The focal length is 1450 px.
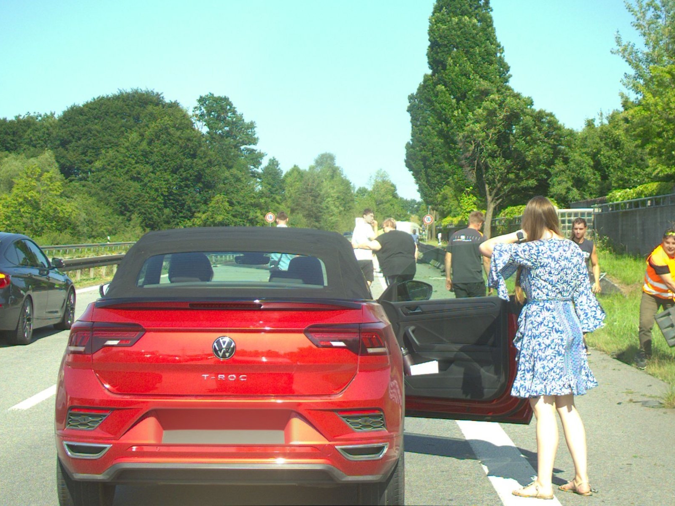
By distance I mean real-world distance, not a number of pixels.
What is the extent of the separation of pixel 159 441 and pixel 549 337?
7.91 feet

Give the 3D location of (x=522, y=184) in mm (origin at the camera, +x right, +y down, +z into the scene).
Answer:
(6970, -2536, 54310)

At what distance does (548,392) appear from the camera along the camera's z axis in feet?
26.4

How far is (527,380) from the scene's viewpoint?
8.09 m

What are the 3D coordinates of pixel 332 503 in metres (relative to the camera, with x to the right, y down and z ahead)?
(-0.03, 1.34, 7.77)

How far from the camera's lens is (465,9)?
211ft

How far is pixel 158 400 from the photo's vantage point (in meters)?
6.89

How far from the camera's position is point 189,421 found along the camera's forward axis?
6.93m

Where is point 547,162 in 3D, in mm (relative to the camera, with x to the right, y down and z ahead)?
(7708, -3323, 53095)

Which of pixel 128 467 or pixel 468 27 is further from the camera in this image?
pixel 468 27

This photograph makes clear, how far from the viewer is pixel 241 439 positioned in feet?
22.4

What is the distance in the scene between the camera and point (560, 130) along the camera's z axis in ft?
174

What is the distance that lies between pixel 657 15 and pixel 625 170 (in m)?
9.11

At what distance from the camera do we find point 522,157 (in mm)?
53461

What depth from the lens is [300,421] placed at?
22.4 feet

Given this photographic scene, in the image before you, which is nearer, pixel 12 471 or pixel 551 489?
pixel 551 489

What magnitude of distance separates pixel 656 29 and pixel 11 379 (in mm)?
32425

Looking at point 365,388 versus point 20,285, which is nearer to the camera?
point 365,388

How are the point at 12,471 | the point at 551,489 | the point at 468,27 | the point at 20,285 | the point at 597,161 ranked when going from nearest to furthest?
the point at 551,489 < the point at 12,471 < the point at 20,285 < the point at 597,161 < the point at 468,27

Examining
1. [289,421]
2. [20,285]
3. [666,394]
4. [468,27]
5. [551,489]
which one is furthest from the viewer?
[468,27]

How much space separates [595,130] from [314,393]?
52315mm

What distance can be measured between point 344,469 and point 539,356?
1741 millimetres

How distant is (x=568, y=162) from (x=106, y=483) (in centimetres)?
4738
